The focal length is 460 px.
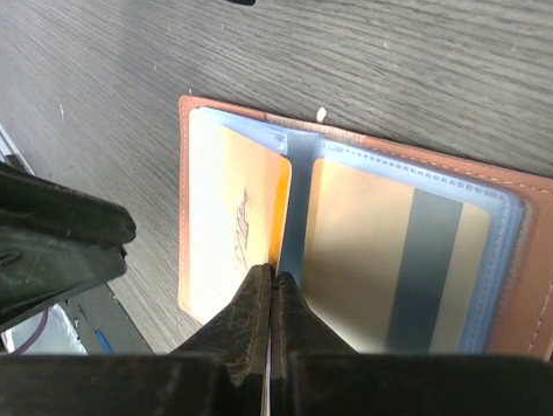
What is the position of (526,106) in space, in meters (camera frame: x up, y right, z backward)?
(0.021, 0.053, -0.096)

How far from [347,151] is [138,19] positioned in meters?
0.152

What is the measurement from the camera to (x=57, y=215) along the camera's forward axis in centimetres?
18.1

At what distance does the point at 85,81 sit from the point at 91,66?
0.018 metres

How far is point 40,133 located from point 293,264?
353mm

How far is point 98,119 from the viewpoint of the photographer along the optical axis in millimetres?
293

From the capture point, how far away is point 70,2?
29.6 centimetres

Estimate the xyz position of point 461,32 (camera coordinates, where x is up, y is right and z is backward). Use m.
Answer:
(0.040, 0.042, -0.104)

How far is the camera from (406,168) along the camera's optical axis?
0.116 meters

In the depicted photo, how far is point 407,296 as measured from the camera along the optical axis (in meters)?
0.121

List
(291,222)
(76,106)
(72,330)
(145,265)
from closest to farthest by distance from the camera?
(291,222) → (145,265) → (76,106) → (72,330)

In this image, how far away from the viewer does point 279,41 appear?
152 mm

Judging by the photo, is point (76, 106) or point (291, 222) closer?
point (291, 222)

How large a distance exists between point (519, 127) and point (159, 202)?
186 millimetres

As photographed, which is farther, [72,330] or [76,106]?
[72,330]

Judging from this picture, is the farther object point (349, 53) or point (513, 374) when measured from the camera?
point (349, 53)

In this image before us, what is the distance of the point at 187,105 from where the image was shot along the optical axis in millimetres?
202

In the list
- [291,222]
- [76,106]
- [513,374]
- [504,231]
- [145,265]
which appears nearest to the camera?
[513,374]

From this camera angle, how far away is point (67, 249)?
16.5cm

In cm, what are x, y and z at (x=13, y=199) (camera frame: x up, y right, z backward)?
(0.3, -10.1, -17.5)

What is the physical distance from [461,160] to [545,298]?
0.117 feet

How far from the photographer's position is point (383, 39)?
12.1cm

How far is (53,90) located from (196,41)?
222 mm
